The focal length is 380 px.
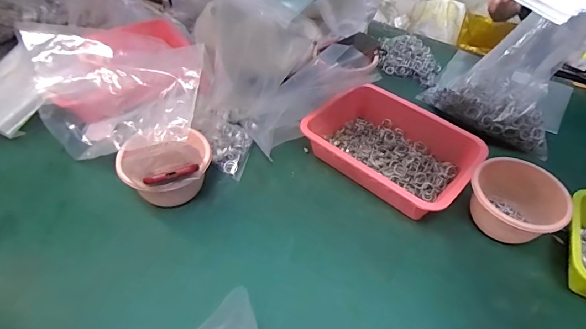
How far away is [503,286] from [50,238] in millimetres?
756

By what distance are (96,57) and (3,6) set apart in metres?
0.338

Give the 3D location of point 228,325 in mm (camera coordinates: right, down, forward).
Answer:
(-68, 170, 393)

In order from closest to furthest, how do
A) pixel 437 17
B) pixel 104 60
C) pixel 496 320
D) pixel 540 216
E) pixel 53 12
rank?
pixel 496 320 → pixel 540 216 → pixel 104 60 → pixel 53 12 → pixel 437 17

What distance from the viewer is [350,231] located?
648 millimetres

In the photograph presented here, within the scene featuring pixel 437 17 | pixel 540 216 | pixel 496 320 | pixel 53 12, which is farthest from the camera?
pixel 437 17

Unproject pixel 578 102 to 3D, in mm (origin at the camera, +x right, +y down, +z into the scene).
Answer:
(800, -174, 1051)

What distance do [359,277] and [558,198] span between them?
1.166 ft

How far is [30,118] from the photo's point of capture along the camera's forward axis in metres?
0.754

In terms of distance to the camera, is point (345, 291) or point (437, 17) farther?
point (437, 17)

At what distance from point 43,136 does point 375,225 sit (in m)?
0.692

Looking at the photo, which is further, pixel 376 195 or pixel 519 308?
pixel 376 195

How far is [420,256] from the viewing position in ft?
2.009

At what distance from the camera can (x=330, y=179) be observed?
0.734m

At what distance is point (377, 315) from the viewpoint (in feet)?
1.884

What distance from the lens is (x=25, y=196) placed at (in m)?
0.689

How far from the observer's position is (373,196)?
2.307 feet

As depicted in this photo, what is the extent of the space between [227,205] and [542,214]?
55.0cm

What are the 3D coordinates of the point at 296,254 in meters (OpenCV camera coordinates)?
(0.006, 0.149, 0.621)

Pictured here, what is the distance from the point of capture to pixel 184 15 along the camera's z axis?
1.032 metres

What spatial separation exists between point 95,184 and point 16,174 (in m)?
0.149

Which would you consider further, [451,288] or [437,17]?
[437,17]

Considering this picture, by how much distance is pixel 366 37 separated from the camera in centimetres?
94.9
